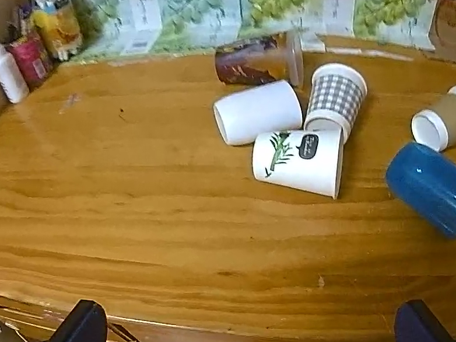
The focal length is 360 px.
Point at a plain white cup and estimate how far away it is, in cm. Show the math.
Position in the image: (258, 111)
Edges: (217, 126), (298, 99)
Apparent size = √((298 − 217)² + (126 − 99)²) = 85 px
Real size ≈ 9.7 cm
Distance = focal length × real size / apparent size = 360 × 9.7 / 85 = 41.1 cm
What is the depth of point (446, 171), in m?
0.316
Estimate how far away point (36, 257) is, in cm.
35.1
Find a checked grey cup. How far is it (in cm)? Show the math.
Position in the image: (334, 98)
Edges: (310, 91), (359, 109)
Apparent size = √((359 − 310)² + (109 − 91)²) = 52 px
Real size ≈ 6.1 cm
Distance = focal length × real size / apparent size = 360 × 6.1 / 52 = 42.2 cm
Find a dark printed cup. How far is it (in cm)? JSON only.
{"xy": [255, 62], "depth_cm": 44.7}
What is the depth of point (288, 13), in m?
0.590
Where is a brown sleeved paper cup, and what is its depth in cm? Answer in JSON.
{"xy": [449, 116], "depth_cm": 36.7}
